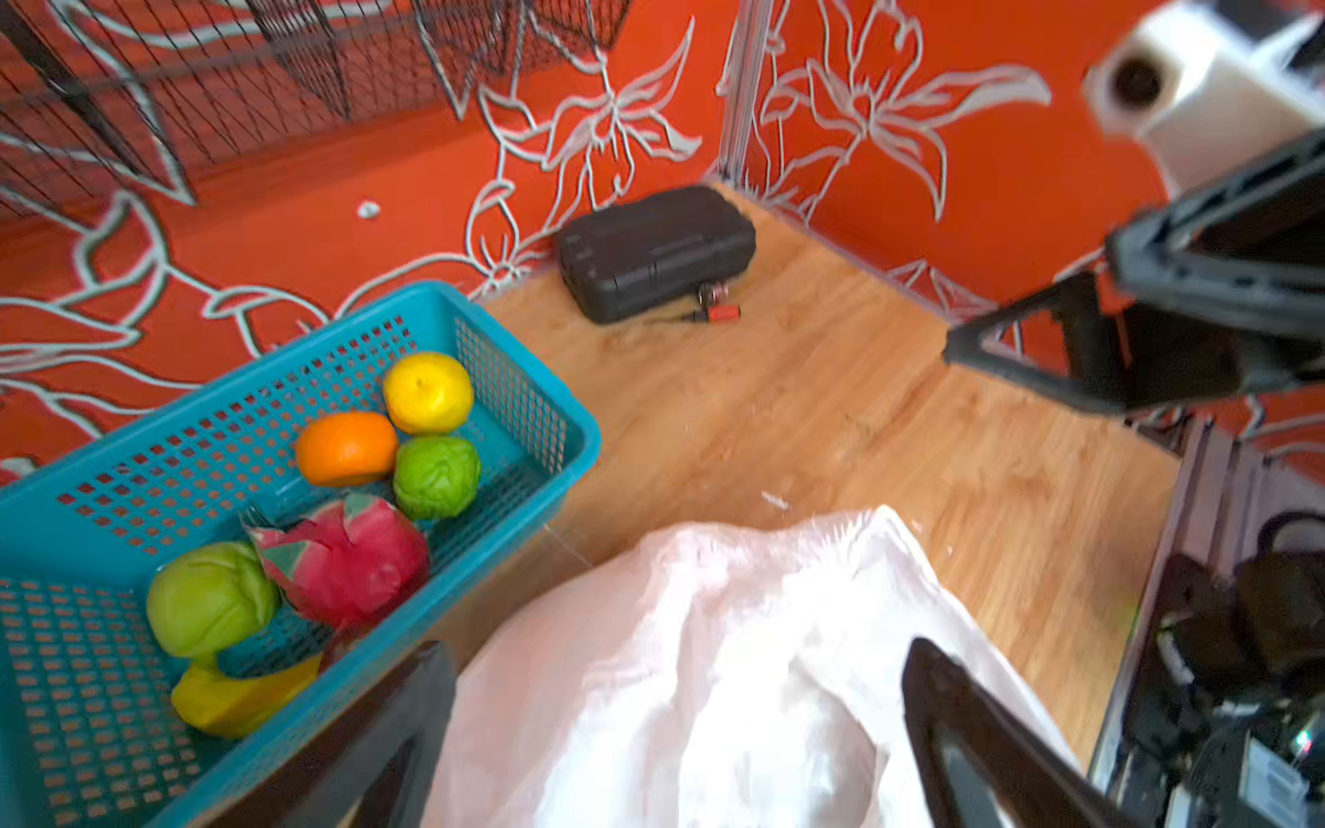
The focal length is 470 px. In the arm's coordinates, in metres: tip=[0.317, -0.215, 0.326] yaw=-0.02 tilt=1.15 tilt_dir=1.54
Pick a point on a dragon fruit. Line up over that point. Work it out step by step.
Dragon fruit: at (347, 564)
Going straight down, the gripper lands at: (654, 743)
Offset right in the picture ≈ -0.209 m
Offset up in the picture ≈ 0.099 m
Picture right, in the arm's axes = (cos(yaw), sin(yaw)) = (cos(-0.02), sin(-0.02)) = (1.000, -0.020)
Picture up, in the arm's axes = (-sin(yaw), cos(yaw)) = (0.020, 1.000)
Move = offset right * picture right + offset up * picture up = -0.209 * (1.000, -0.020) + 0.099 * (0.020, 1.000) = (-0.207, 0.103) m
Goal = tip + move = (0.317, -0.215) + (-0.207, 0.103) = (0.110, -0.112) m
Length of the move = sqrt((-0.207)^2 + 0.103^2) = 0.231 m
Lined up to begin with (within 0.02 m)? 0.231 >= 0.02, so no
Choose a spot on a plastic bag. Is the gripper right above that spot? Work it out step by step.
Plastic bag: at (687, 691)
Going straight down, the gripper lands at: (654, 743)
Offset right in the picture ≈ 0.016 m
Offset up in the picture ≈ 0.019 m
Picture right, in the arm's axes = (cos(yaw), sin(yaw)) = (cos(-0.02), sin(-0.02)) = (1.000, -0.020)
Picture up, in the arm's axes = (-sin(yaw), cos(yaw)) = (0.020, 1.000)
Move = offset right * picture right + offset up * picture up = 0.016 * (1.000, -0.020) + 0.019 * (0.020, 1.000) = (0.016, 0.019) m
Goal = tip + move = (0.317, -0.215) + (0.016, 0.019) = (0.333, -0.196) m
Length of the move = sqrt(0.016^2 + 0.019^2) = 0.025 m
Lined up (within 0.02 m)? 0.025 >= 0.02, so no
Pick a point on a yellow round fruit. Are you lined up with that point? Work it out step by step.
Yellow round fruit: at (425, 386)
Going straight down, the gripper lands at: (654, 743)
Offset right in the picture ≈ -0.211 m
Offset up in the picture ≈ 0.256 m
Picture right, in the arm's axes = (cos(yaw), sin(yaw)) = (cos(-0.02), sin(-0.02)) = (1.000, -0.020)
Picture up, in the arm's axes = (-sin(yaw), cos(yaw)) = (0.020, 1.000)
Move = offset right * picture right + offset up * picture up = -0.211 * (1.000, -0.020) + 0.256 * (0.020, 1.000) = (-0.206, 0.260) m
Goal = tip + move = (0.317, -0.215) + (-0.206, 0.260) = (0.111, 0.045) m
Length of the move = sqrt((-0.206)^2 + 0.260^2) = 0.332 m
Lined up (within 0.02 m)? 0.332 >= 0.02, so no
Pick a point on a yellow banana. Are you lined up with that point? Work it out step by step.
Yellow banana: at (228, 705)
Going straight down, the gripper lands at: (654, 743)
Offset right in the picture ≈ -0.282 m
Offset up in the picture ≈ 0.029 m
Picture right, in the arm's axes = (cos(yaw), sin(yaw)) = (cos(-0.02), sin(-0.02)) = (1.000, -0.020)
Picture up, in the arm's axes = (-sin(yaw), cos(yaw)) = (0.020, 1.000)
Move = offset right * picture right + offset up * picture up = -0.282 * (1.000, -0.020) + 0.029 * (0.020, 1.000) = (-0.281, 0.035) m
Goal = tip + move = (0.317, -0.215) + (-0.281, 0.035) = (0.036, -0.180) m
Length of the move = sqrt((-0.281)^2 + 0.035^2) = 0.283 m
Lined up (within 0.02 m)? 0.283 >= 0.02, so no
